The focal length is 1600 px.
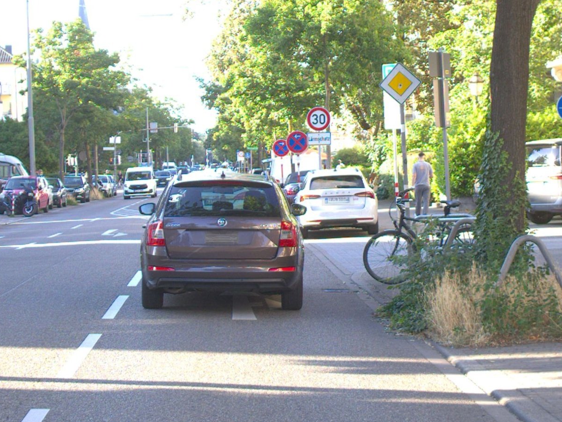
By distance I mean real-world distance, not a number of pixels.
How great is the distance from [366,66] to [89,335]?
25.0 meters

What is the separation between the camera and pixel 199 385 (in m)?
11.3

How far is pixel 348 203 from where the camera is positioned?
3393 centimetres

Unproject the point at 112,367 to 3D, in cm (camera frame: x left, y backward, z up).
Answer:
(129, -1220, -119)

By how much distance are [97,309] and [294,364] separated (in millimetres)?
4864

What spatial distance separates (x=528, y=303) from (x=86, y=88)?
213 feet

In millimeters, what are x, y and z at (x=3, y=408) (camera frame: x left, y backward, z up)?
(1747, -10047, -1235)

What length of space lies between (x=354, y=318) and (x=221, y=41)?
47291 millimetres

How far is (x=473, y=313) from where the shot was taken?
13933 millimetres

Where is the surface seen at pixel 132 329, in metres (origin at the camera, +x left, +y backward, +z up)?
(1.39, -14.96, -1.10)

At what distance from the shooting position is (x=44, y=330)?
14853 mm

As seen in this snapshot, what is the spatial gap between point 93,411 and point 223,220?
19.9 ft

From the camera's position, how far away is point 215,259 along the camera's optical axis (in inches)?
626

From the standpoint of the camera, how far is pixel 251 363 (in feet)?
41.5

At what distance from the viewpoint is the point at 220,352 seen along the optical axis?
13.2m

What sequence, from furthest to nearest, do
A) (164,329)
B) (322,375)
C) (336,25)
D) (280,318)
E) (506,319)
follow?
1. (336,25)
2. (280,318)
3. (164,329)
4. (506,319)
5. (322,375)

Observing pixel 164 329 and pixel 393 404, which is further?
pixel 164 329

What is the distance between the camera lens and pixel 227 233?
15911 millimetres

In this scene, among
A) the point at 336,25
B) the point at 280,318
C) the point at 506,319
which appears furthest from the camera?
the point at 336,25

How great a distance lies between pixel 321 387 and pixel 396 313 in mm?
5496

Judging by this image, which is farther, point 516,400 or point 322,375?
point 322,375

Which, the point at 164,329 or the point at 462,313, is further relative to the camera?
the point at 164,329

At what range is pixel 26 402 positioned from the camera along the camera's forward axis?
33.9 ft
